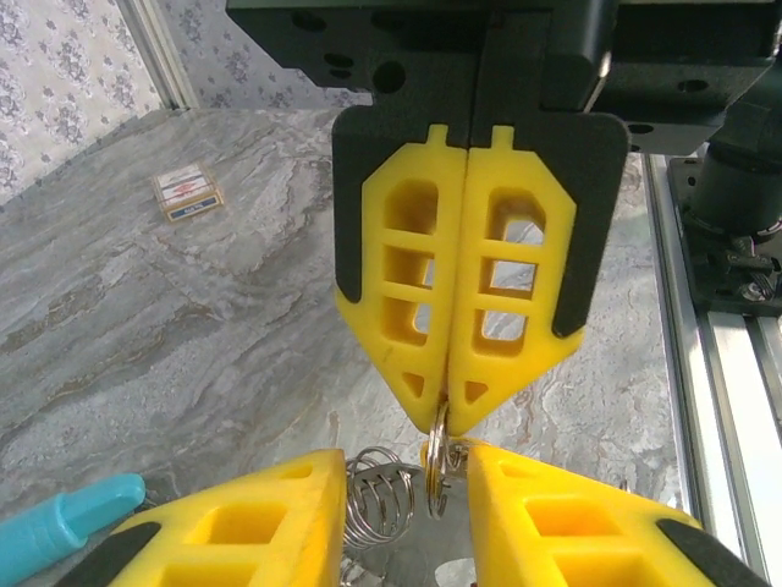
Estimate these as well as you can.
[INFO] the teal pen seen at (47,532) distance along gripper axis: 4 inches
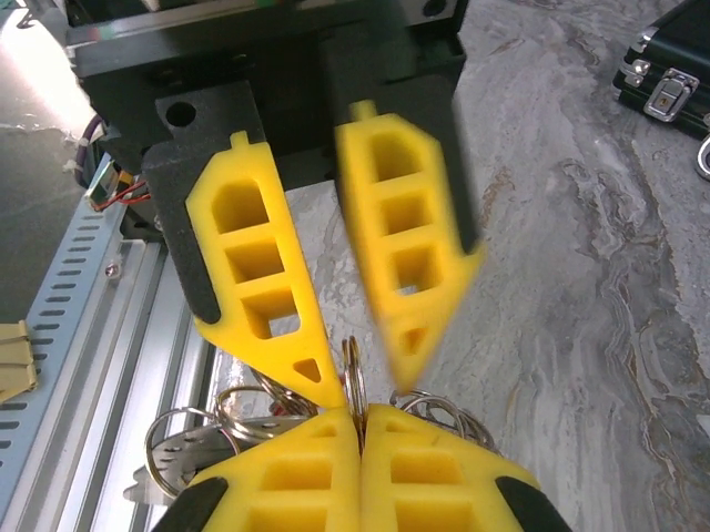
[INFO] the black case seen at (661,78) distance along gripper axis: 13 inches
